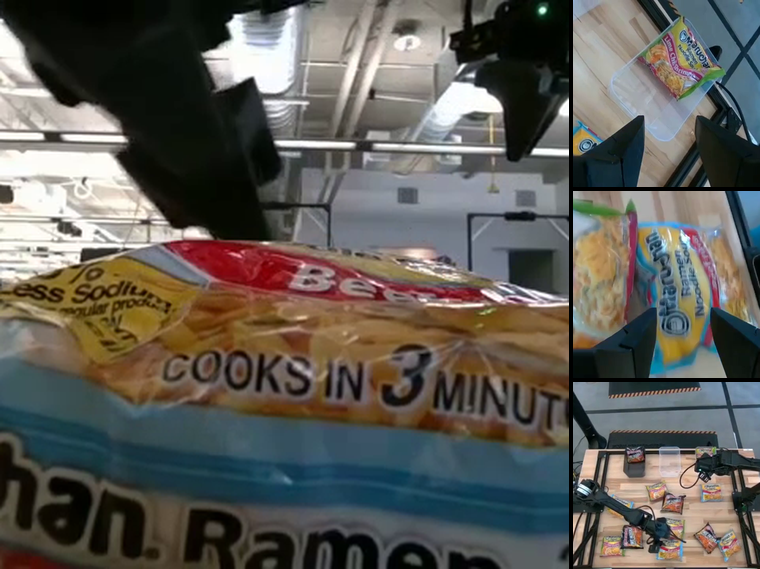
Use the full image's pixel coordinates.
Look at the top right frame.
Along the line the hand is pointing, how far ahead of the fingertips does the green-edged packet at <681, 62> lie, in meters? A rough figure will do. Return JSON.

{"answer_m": 0.22}

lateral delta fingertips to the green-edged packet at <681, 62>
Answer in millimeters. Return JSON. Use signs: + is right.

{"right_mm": 38}

